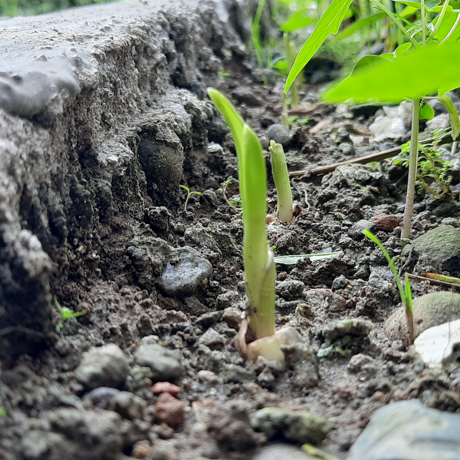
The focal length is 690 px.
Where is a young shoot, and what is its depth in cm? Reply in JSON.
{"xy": [255, 241], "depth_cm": 25.4}
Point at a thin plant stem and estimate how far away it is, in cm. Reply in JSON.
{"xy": [412, 171], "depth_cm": 32.4}
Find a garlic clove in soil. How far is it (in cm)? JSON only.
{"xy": [272, 344], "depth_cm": 26.1}
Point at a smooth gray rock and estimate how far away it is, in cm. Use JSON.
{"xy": [291, 424], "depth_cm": 22.4}
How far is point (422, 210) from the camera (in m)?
0.38
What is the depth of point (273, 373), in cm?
25.4
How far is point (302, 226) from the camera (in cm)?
37.2
